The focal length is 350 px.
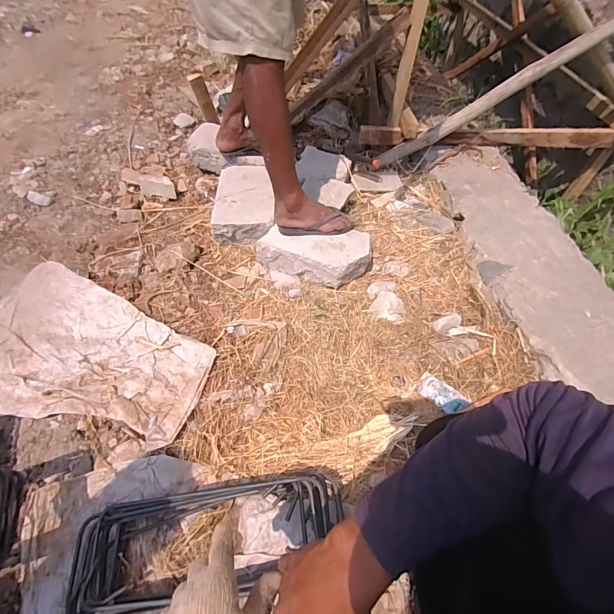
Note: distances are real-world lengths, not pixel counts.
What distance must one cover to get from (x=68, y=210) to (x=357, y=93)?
1.36 m

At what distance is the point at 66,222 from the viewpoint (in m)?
1.28

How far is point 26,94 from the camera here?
2039 mm

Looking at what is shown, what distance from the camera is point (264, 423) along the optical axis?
753 millimetres

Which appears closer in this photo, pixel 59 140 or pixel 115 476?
pixel 115 476

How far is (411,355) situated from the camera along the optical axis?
85.9 cm

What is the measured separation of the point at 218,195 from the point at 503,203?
1.03 meters

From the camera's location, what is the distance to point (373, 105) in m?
1.67

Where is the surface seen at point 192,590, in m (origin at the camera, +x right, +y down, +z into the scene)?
(-0.099, 0.246, 0.300)

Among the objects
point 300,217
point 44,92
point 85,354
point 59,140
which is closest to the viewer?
point 85,354

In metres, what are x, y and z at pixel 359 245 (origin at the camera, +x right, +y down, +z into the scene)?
(0.158, -0.184, 1.039)

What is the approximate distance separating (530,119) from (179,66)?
2323 mm

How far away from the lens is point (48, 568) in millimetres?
622

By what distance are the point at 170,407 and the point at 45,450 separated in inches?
11.05

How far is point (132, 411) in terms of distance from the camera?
799mm

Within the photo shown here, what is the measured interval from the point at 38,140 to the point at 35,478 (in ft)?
5.42

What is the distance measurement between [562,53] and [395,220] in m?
0.85

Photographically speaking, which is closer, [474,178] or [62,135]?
[474,178]

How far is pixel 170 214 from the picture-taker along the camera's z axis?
50.91 inches

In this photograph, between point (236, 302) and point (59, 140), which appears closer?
point (236, 302)

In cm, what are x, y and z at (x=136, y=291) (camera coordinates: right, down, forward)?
(-50.5, -4.6, 102.7)

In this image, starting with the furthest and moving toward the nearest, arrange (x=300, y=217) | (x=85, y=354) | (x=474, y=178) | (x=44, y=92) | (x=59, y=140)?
(x=44, y=92)
(x=59, y=140)
(x=474, y=178)
(x=300, y=217)
(x=85, y=354)

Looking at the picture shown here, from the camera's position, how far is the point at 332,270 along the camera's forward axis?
3.283 ft
